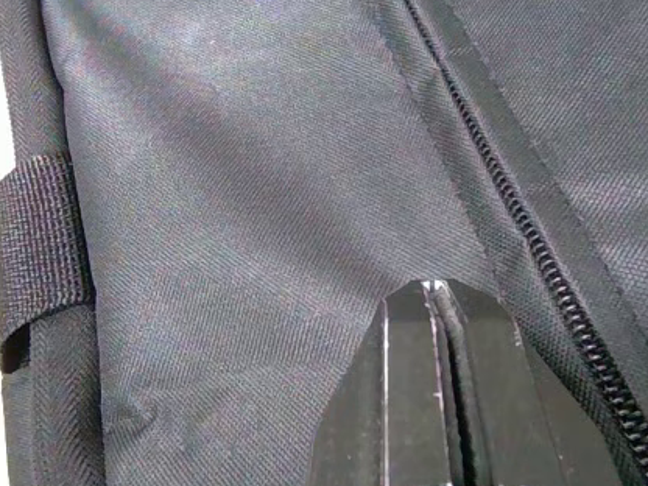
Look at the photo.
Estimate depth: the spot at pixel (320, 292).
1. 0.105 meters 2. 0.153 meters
1
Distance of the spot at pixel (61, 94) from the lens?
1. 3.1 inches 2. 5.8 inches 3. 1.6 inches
2
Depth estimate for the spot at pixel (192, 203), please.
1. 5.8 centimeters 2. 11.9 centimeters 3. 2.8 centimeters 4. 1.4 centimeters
2
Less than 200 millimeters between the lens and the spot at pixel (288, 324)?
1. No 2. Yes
2
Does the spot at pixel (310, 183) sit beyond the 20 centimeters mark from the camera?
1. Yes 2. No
2
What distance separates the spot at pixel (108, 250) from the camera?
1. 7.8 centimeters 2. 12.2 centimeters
2
